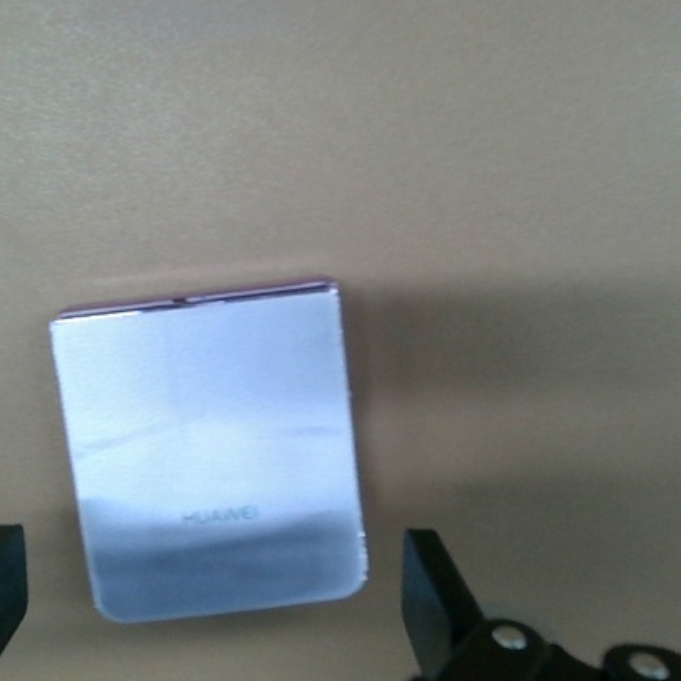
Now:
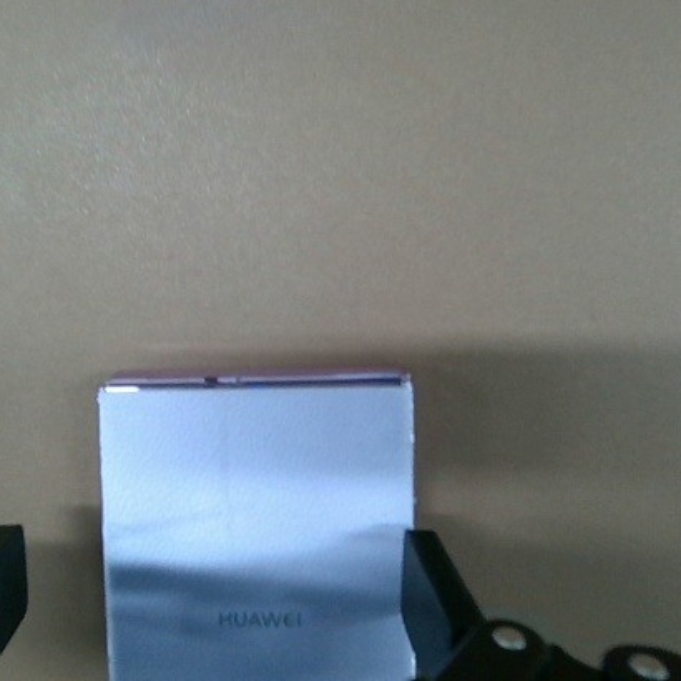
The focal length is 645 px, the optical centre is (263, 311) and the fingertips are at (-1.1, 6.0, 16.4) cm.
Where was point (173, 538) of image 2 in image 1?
[134, 451]
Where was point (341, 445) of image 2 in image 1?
[277, 351]
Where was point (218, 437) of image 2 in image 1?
[164, 354]
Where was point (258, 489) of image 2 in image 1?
[205, 398]
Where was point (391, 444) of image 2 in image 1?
[322, 345]
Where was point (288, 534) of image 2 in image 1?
[237, 437]
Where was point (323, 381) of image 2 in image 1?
[256, 294]
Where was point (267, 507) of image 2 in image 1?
[216, 414]
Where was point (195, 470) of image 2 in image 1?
[147, 387]
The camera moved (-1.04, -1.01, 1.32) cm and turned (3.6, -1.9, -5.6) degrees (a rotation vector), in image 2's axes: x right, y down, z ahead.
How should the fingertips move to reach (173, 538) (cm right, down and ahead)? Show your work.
Match in image 1: (134, 451)
Lens distortion: small
Corrected for the turn = (134, 451) rotated by (-3.6, 1.9, 5.6) degrees = (139, 481)
Disparity in y = 481 − 538 = -57 px
Pixels from centre = 481 − 311 = 170 px
Depth = (focal length × move down − pixels from centre × move ahead) ÷ disparity = (645 × (-1.01) − 170 × 1.32) ÷ (-57) = (-651.45 − 224.4) ÷ (-57) = -875.85 ÷ (-57) = 15.4 cm
Right of the camera = (x − centre x) × depth ÷ focal length = (173 − 263) × 15.4 ÷ 645 = -2.1 cm
Down from the camera = (y − centre y) × depth ÷ focal length = (538 − 311) × 15.4 ÷ 645 = 5.4 cm
From the fingertips = (right, down, depth) − fingertips = (-2.1, 5.4, 15.4) − (-1.1, 6.0, 16.4) = (-1.0, -0.6, -1.0) cm
Would the fingertips close on that exact spot? yes
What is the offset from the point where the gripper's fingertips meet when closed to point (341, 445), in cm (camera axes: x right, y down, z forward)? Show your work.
Match in image 1: (277, 351)
Lens distortion: small
Corrected for the turn = (277, 351) rotated by (-3.6, 1.9, 5.6) degrees = (293, 394)
Disparity in y = 394 − 445 = -51 px
Pixels from centre = 394 − 311 = 83 px
Depth = (focal length × move down − pixels from centre × move ahead) ÷ disparity = (645 × (-1.01) − 83 × 1.32) ÷ (-51) = (-651.45 − 109.56) ÷ (-51) = -761.01 ÷ (-51) = 14.9 cm
Right of the camera = (x − centre x) × depth ÷ focal length = (341 − 263) × 14.9 ÷ 645 = 1.8 cm
Down from the camera = (y − centre y) × depth ÷ focal length = (445 − 311) × 14.9 ÷ 645 = 3.1 cm
From the fingertips = (right, down, depth) − fingertips = (1.8, 3.1, 14.9) − (-1.1, 6.0, 16.4) = (2.9, -2.9, -1.5) cm
Would the fingertips close on that exact spot? no
